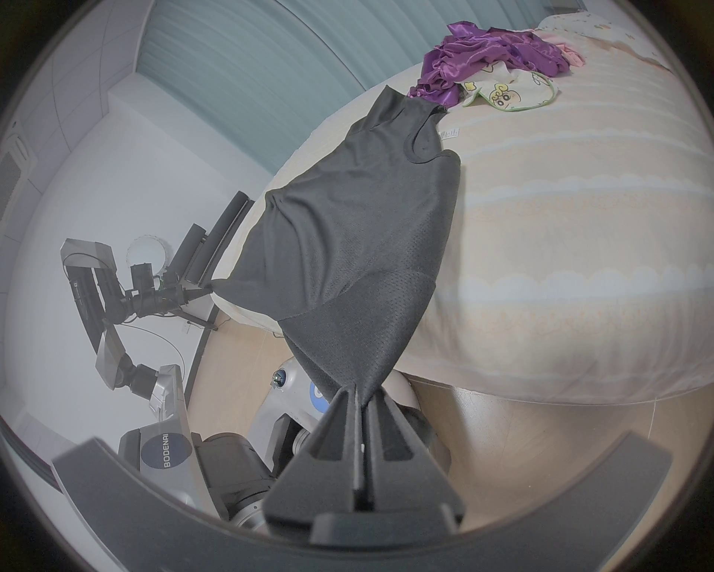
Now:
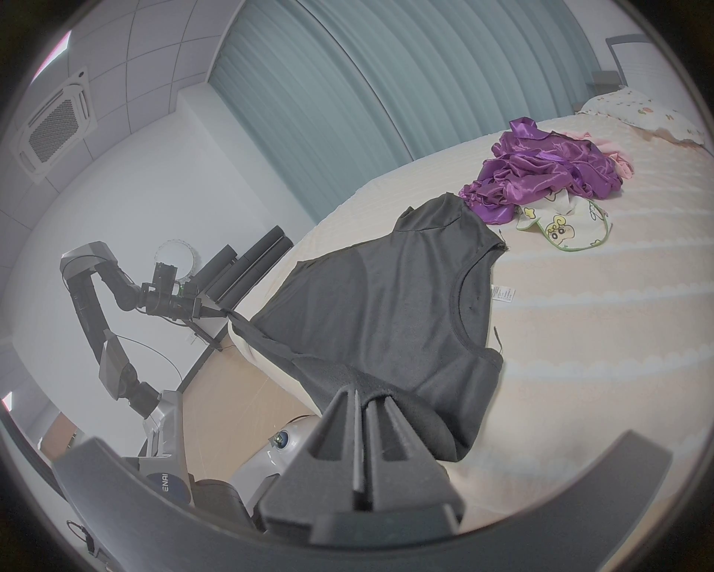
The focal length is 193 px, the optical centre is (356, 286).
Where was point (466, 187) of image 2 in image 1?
[412, 88]
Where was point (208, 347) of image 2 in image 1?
[204, 330]
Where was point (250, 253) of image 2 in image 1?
[218, 225]
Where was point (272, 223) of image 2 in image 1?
[233, 190]
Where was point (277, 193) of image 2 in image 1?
[231, 157]
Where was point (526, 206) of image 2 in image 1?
[465, 81]
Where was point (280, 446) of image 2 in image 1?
[280, 384]
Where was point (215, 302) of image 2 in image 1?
[197, 284]
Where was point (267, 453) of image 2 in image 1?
[271, 396]
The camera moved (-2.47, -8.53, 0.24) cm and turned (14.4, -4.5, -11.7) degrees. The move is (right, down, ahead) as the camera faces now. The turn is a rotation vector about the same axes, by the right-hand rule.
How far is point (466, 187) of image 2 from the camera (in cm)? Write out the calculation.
Same point in image 1: (412, 88)
Lens distortion: too large to triangulate
Depth by eye ≈ 36.4 cm
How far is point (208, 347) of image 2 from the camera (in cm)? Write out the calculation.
Same point in image 1: (204, 330)
Lens distortion: too large to triangulate
Depth by eye ≈ 189.1 cm
